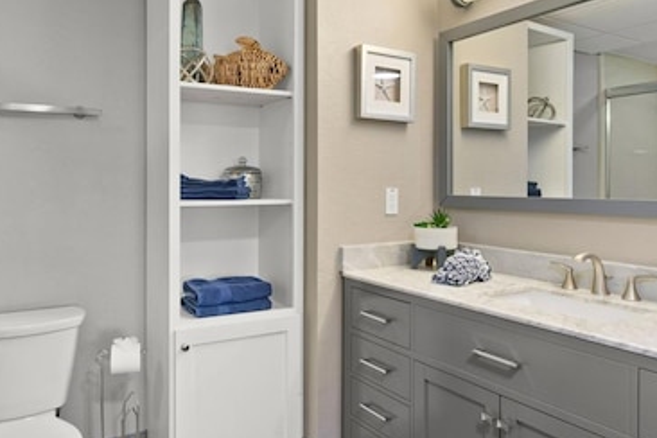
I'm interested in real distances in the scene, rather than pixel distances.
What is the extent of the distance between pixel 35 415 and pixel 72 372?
255mm

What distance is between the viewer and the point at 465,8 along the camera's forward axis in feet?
8.09

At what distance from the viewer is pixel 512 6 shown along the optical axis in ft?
7.52

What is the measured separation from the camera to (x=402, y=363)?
207cm

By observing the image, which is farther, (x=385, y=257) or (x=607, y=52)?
(x=385, y=257)

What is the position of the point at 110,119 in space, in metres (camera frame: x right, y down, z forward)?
(-0.96, -0.44, 2.28)

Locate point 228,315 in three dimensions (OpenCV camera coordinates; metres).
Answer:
(-0.42, 0.39, 2.26)

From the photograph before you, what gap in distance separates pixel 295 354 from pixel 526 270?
3.34 feet

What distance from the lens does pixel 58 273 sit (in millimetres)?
2204

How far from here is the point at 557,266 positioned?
2.17 meters

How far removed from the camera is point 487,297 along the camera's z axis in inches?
75.8

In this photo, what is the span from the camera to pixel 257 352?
227 cm

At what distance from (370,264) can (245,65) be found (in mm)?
1022

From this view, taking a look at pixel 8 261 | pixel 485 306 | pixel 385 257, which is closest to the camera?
pixel 485 306

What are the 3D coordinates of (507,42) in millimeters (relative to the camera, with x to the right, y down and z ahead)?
(747, -751, 2298)

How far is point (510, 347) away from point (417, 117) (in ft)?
3.98

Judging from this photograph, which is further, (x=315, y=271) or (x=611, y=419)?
(x=315, y=271)

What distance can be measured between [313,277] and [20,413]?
3.98ft

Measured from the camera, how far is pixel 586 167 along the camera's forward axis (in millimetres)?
2072

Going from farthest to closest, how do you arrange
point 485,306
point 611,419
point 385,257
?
1. point 385,257
2. point 485,306
3. point 611,419

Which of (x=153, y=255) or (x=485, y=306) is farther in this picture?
(x=153, y=255)

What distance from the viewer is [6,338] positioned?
1896 mm

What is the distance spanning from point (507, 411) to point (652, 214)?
0.83 meters
